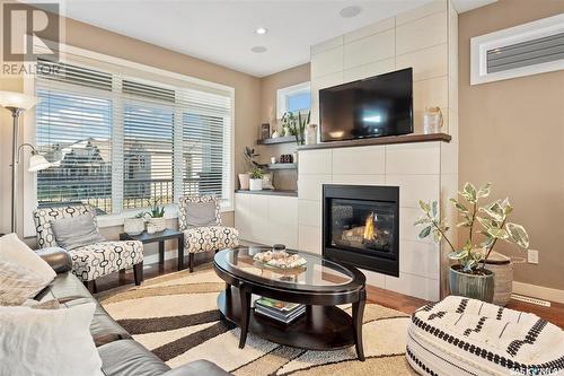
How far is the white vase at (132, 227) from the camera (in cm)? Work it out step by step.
Endpoints: (123, 225), (145, 225)
Actual size ~ 25.7 cm
Size in the image = 145 - 123 = 22 px
Focal length ~ 310 px
Distance = focal length * actual size / size in the image = 310 * 25.7 / 22 = 362.1 cm
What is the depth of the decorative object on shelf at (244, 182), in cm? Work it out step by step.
Endpoints: (243, 173), (243, 190)
Actual size ~ 27.8 cm
Size in the image = 190 - 173 = 17 px
Distance = focal length * actual size / size in the image = 310 * 27.8 / 17 = 506.9 cm
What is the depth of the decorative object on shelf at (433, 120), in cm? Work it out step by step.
Endpoints: (433, 107), (433, 133)
Actual size ~ 25.4 cm
Size in the image = 133 - 107 = 26 px
Distance = focal length * actual size / size in the image = 310 * 25.4 / 26 = 302.8 cm
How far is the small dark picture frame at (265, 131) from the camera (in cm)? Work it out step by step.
Endpoints: (265, 122), (265, 139)
Actual size ~ 28.4 cm
Size in the image = 139 - 122 = 17 px
Distance = focal length * actual size / size in the image = 310 * 28.4 / 17 = 517.9 cm
